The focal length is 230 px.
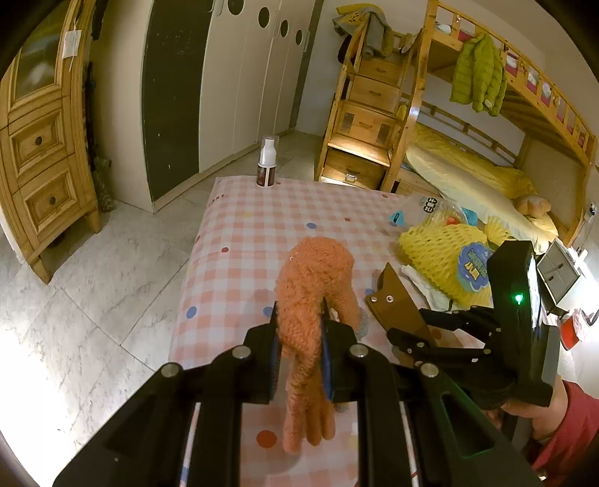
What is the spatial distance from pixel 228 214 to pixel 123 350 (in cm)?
56.4

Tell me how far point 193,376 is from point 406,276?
0.293 meters

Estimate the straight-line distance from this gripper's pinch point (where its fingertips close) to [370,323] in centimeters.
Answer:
13.0

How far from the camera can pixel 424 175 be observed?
1164 millimetres

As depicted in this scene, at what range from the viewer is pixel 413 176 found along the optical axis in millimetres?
1216

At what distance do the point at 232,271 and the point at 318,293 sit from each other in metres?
0.166

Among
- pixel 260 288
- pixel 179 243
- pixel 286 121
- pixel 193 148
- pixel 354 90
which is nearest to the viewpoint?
pixel 260 288

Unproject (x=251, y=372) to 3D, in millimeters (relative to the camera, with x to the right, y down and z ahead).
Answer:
(-16, 41, 70)

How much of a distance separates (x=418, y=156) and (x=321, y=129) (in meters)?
1.693

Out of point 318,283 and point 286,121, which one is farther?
point 286,121

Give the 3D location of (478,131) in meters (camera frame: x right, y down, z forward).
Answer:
(2.140, -1.455, 1.816)

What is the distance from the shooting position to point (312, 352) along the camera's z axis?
8.9cm

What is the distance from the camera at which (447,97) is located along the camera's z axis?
1.754 m

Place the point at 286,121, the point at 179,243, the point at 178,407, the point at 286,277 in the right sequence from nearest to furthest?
the point at 178,407 < the point at 286,277 < the point at 179,243 < the point at 286,121

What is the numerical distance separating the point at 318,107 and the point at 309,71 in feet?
1.576

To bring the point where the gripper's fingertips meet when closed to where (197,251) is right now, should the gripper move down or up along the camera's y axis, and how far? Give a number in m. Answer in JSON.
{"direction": "up", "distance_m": 0.038}

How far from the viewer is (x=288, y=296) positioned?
3.99 inches

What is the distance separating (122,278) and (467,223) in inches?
39.68

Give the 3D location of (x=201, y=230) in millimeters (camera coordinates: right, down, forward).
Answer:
(-144, -34, 322)

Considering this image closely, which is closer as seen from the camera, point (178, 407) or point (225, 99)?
point (178, 407)

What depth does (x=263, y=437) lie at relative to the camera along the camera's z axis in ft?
0.432

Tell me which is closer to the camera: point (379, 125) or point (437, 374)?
point (437, 374)

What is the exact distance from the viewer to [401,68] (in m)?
1.496

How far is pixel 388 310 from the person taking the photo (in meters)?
0.233

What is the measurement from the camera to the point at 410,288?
27.9 centimetres

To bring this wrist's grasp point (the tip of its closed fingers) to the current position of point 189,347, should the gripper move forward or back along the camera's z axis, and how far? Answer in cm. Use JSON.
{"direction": "forward", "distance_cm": 5.1}

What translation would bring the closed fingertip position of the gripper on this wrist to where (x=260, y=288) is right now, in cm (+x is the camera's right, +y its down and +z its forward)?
(-4.0, 0.2, 11.0)
